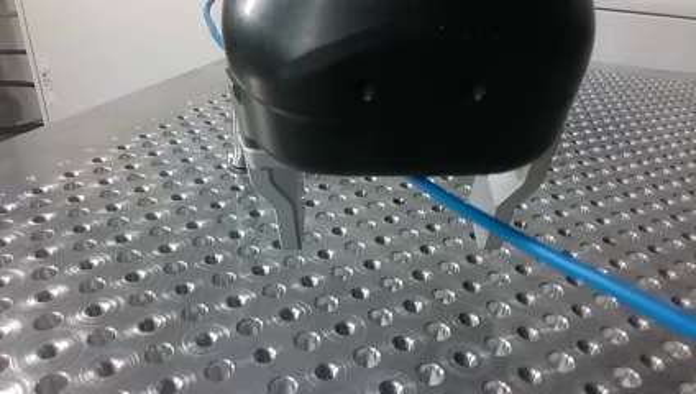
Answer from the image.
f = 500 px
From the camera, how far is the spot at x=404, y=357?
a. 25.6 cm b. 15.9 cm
b

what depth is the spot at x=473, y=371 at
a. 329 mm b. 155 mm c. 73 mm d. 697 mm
b

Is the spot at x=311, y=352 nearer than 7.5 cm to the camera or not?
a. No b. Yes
a

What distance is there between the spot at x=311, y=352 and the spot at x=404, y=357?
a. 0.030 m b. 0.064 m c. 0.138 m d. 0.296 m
a

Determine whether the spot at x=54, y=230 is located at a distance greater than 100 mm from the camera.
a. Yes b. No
a

